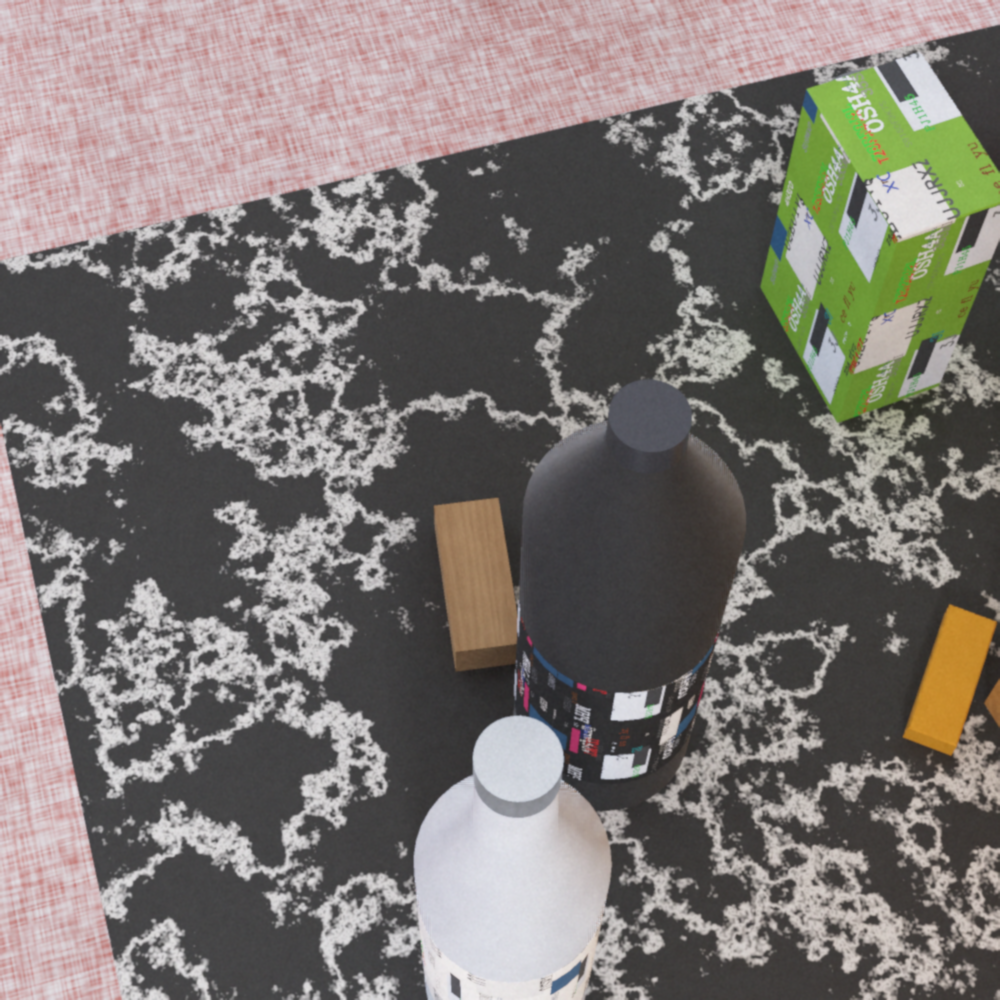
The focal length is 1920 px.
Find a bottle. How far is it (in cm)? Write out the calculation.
Pixel: (625, 592)
Opposite edges: (520, 566), (721, 621)
Size in pixels = √((721 − 520)² + (621 − 566)²) = 208 px
Real size ≈ 8.6 cm
Distance from the camera = focal length × real size ÷ size in pixels = 1920 × 8.6 ÷ 208 = 79.4 cm
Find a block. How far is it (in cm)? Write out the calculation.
Pixel: (950, 680)
Opposite edges: (928, 746), (972, 613)
Size in pixels = √((972 − 928)² + (746 − 613)²) = 140 px
Real size ≈ 7.4 cm
Distance from the camera = focal length × real size ÷ size in pixels = 1920 × 7.4 ÷ 140 = 101.5 cm
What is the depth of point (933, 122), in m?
0.924
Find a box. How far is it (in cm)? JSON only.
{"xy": [881, 234], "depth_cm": 90.9}
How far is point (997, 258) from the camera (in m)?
1.097
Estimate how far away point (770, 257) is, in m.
1.055
